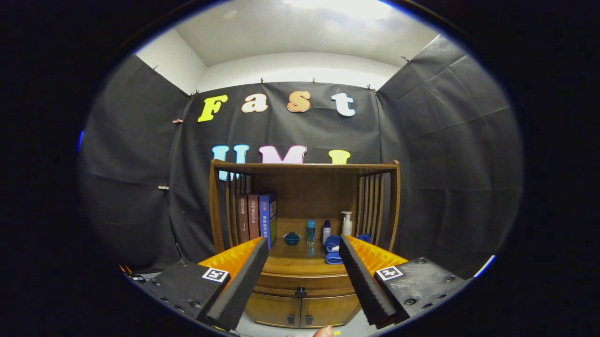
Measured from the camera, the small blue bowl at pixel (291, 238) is 62.4 cm away.
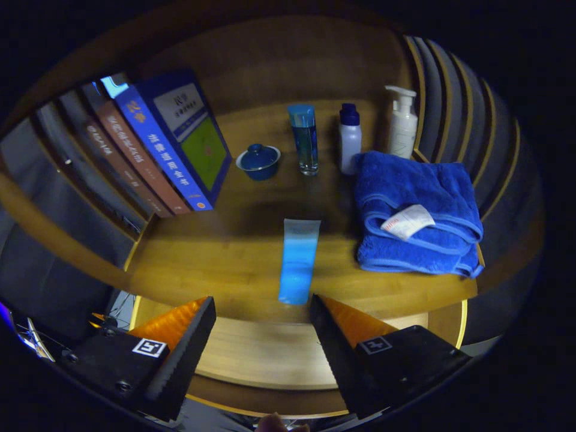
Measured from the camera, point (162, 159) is 22.7 cm away.
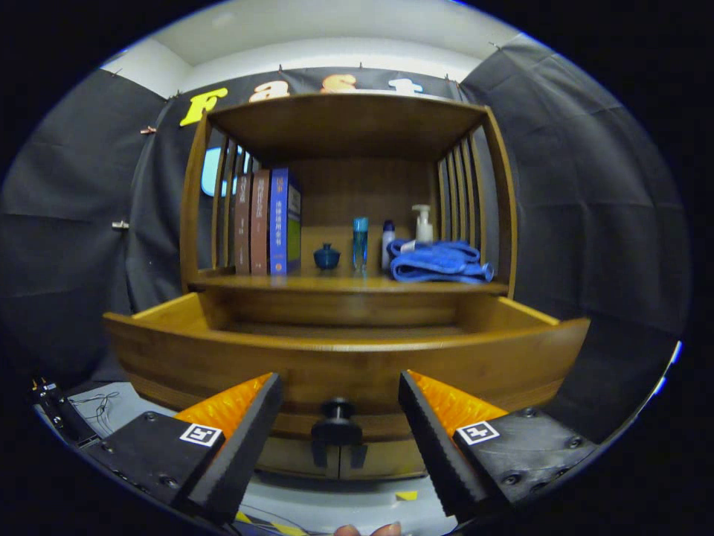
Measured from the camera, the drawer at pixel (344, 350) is 15.7 cm away.
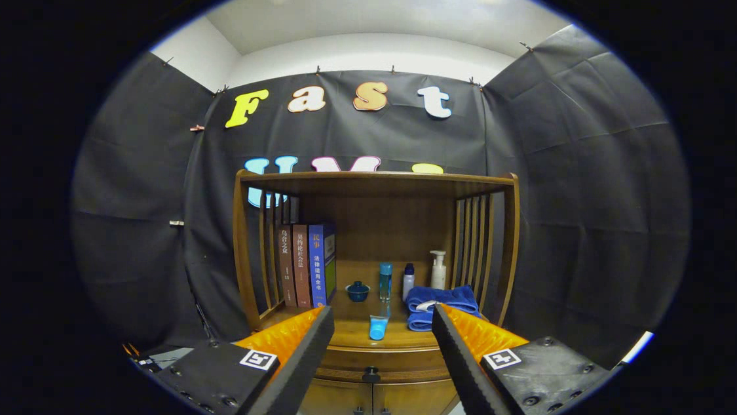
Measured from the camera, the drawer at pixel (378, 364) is 32.7 cm away.
